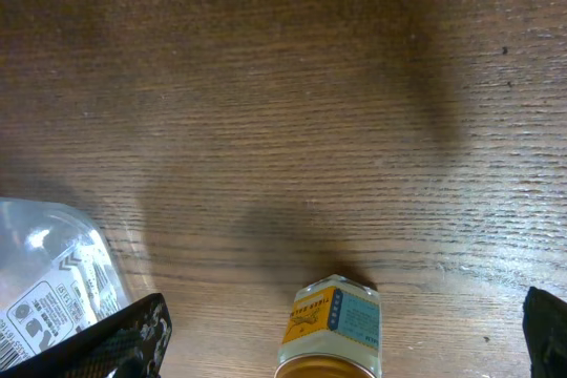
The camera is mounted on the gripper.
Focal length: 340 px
Prompt: How far ahead of your fingertips is the container seen at (330, 348), counting only the way the gripper faces? Tell me briefly.
Response: Estimated 1.5 cm.

Prompt: Determine the lateral and vertical displacement of the end effector required to align it with the container seen at (330, 348) in the end effector's frame. Answer in a sentence.
Response: Adjust 0.1 cm to the left and 3.1 cm down.

